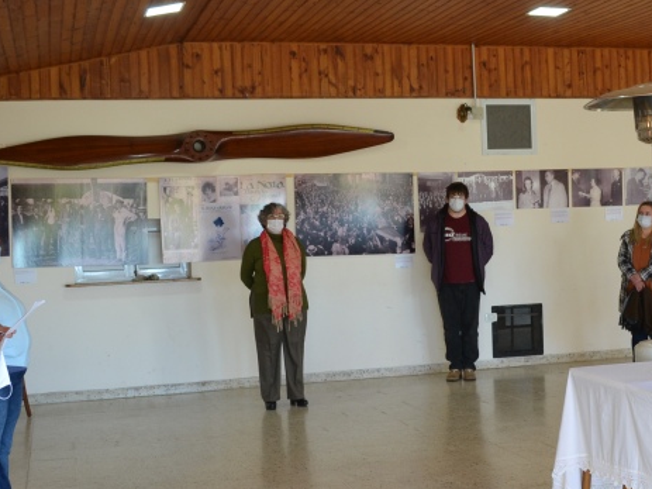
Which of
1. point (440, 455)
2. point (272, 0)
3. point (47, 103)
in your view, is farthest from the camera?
point (47, 103)

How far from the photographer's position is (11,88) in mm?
9345

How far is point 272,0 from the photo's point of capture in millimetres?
7903

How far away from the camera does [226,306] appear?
9.70m

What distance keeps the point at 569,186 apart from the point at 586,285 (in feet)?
3.11

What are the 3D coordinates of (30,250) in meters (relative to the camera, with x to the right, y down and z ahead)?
(-2.37, 0.05, 9.39)

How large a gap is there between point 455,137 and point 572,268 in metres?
1.68

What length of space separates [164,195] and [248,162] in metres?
0.76

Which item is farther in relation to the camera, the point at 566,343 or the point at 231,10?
the point at 566,343

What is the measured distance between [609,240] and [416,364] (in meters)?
2.23

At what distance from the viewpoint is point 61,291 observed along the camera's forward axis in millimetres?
9418

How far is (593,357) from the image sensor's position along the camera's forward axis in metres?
10.6

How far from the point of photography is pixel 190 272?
9.72 meters

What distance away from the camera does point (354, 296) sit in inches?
394

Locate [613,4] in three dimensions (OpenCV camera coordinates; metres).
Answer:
(2.15, -1.79, 8.34)

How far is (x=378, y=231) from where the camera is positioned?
10.0 m

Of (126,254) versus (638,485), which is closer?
(638,485)

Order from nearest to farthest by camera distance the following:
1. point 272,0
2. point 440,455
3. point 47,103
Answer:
1. point 440,455
2. point 272,0
3. point 47,103

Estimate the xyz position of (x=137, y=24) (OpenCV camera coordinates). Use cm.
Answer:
(-131, -154, 811)

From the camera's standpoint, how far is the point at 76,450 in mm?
7311

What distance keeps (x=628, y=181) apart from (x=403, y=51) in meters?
2.51

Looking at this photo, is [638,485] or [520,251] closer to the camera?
[638,485]

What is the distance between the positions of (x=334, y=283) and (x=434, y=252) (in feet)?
3.11
